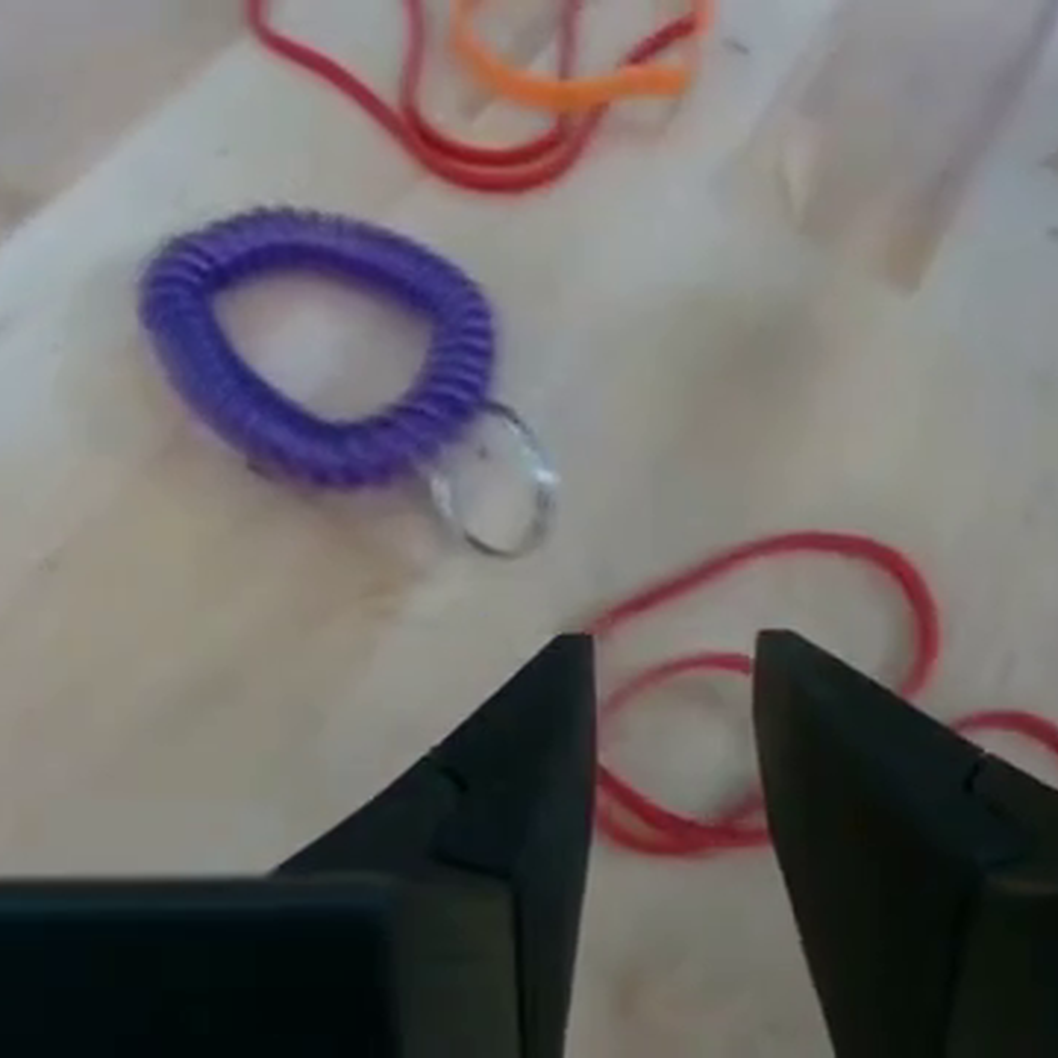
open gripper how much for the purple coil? 0.054 m.
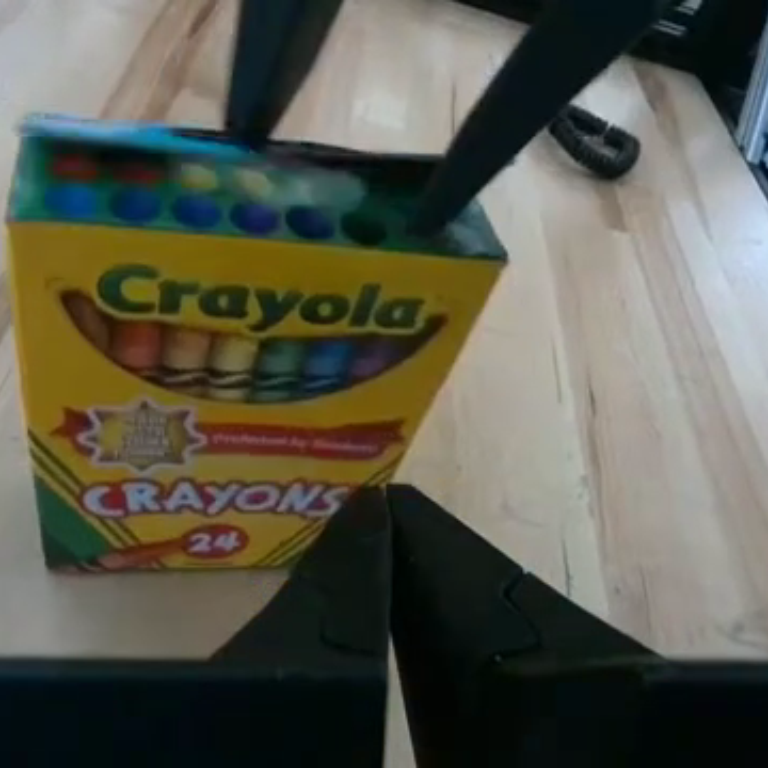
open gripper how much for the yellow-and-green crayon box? 0.068 m.
